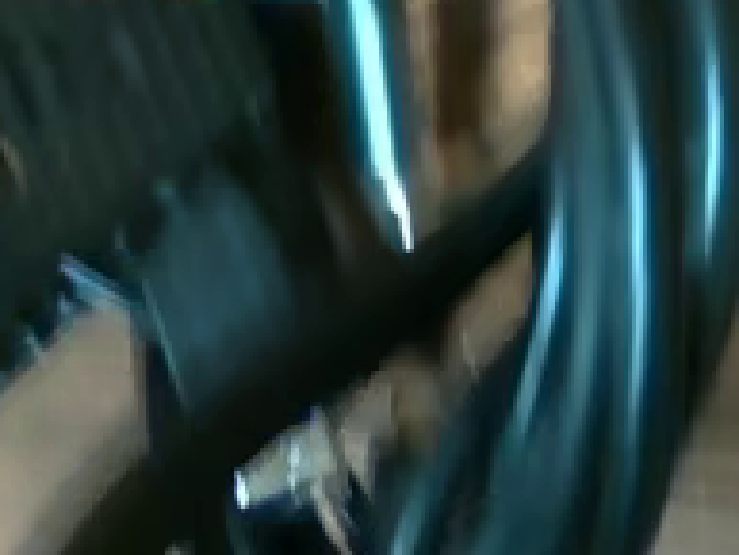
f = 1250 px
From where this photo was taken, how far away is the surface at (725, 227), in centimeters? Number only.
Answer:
9.7
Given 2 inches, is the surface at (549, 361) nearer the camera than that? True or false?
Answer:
False
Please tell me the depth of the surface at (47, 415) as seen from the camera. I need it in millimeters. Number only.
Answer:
252
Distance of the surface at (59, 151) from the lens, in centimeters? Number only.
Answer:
13.0
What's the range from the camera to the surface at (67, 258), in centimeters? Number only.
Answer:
13.0
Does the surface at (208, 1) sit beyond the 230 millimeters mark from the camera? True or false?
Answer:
False
